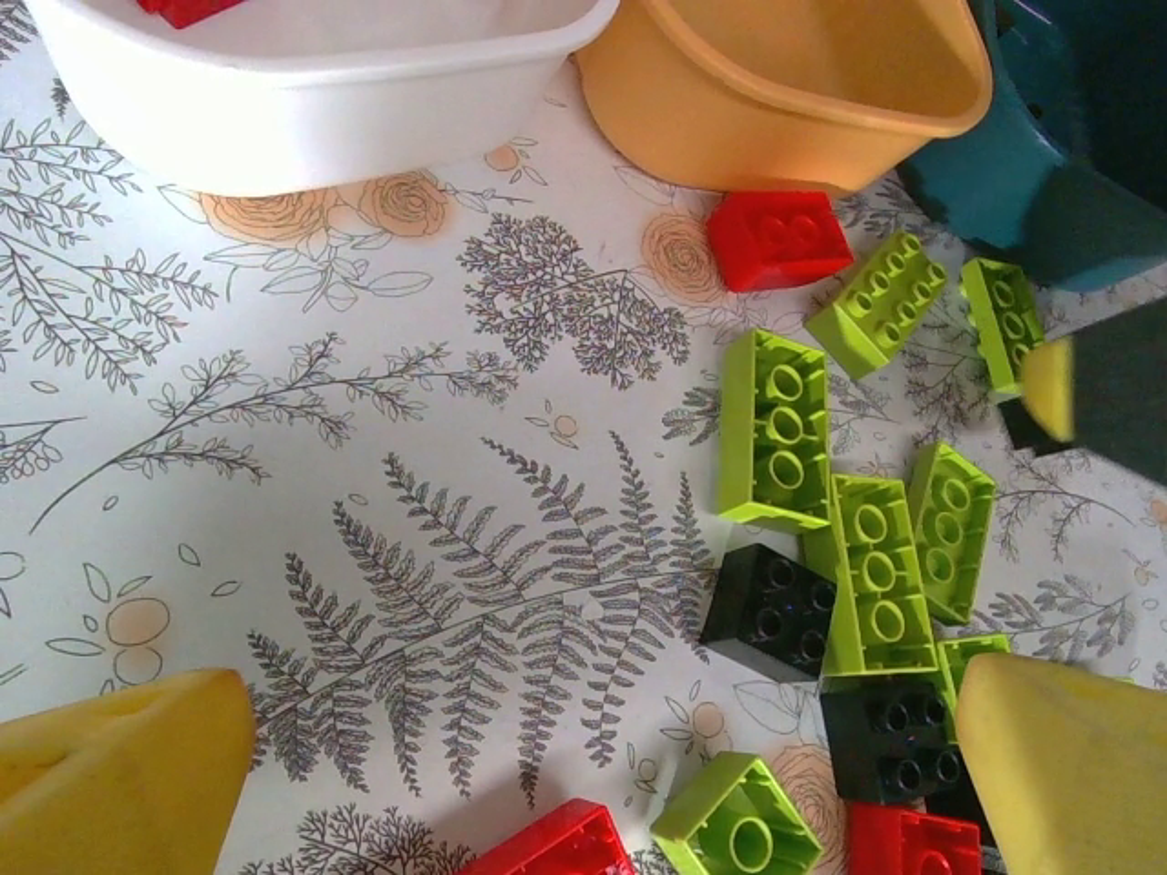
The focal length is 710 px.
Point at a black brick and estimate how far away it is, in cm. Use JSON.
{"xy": [775, 611], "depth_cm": 20.8}
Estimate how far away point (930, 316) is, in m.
0.319
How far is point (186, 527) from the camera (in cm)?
17.7
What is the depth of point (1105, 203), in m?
0.292
